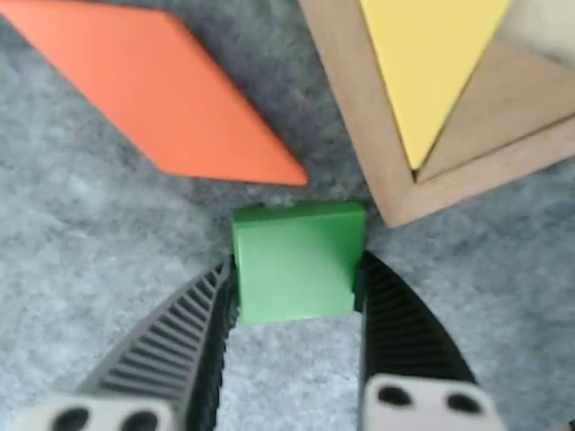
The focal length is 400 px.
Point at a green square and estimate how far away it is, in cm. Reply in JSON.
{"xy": [296, 260], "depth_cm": 10.9}
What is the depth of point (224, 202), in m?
0.111
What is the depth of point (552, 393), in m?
0.160
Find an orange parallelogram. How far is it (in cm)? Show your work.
Position in the image: (163, 100)
Edge pixels: (118, 128), (200, 44)
Apparent span = √((200 − 118)² + (128 − 44)²) = 117 px
Actual span ≈ 2.6 cm
Depth = focal length × actual span ÷ apparent span = 400 × 2.6 ÷ 117 = 8.9 cm
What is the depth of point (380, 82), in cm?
8.9
